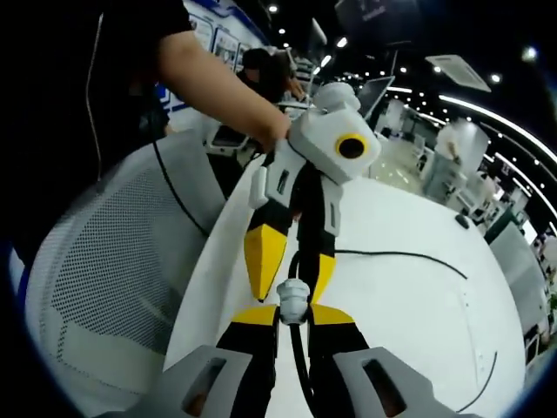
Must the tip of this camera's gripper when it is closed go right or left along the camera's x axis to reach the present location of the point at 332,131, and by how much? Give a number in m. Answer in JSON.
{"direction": "right", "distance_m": 0.037}

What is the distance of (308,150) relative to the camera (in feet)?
0.530

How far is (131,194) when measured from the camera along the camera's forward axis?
0.174 m

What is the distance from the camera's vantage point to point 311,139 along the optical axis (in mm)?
149

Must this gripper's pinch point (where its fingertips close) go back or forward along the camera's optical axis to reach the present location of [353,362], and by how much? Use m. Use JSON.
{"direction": "back", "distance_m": 0.079}

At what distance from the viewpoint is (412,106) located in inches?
155.33

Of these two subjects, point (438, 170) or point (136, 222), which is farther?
point (438, 170)

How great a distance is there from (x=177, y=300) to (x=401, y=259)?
1.442 feet

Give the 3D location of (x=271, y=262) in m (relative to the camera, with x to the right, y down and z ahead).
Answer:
(-0.009, 0.032, 0.123)

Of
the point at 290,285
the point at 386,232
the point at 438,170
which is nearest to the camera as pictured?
the point at 290,285

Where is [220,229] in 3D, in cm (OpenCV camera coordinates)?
(-11.5, 2.5, 31.8)

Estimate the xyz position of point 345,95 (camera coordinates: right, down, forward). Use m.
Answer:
(0.059, -0.117, 0.144)

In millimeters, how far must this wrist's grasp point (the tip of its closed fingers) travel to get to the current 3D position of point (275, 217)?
62

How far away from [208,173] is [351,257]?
314mm

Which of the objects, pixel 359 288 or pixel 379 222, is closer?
pixel 359 288

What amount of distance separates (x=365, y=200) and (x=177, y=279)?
50.6cm

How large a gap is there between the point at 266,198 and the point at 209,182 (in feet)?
0.781

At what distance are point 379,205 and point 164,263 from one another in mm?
553

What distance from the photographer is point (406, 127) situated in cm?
437.3

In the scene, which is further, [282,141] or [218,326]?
[218,326]

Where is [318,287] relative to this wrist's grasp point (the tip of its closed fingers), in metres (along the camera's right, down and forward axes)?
(0.022, -0.005, 0.009)

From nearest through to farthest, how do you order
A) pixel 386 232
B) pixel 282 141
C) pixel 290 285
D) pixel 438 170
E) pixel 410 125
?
pixel 290 285 < pixel 282 141 < pixel 386 232 < pixel 438 170 < pixel 410 125

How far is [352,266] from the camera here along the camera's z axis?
1.020 feet

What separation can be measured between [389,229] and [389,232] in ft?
0.052

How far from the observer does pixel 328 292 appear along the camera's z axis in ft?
0.862

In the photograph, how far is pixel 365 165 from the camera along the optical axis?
0.522 ft

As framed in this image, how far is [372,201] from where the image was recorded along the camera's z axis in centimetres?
51.6
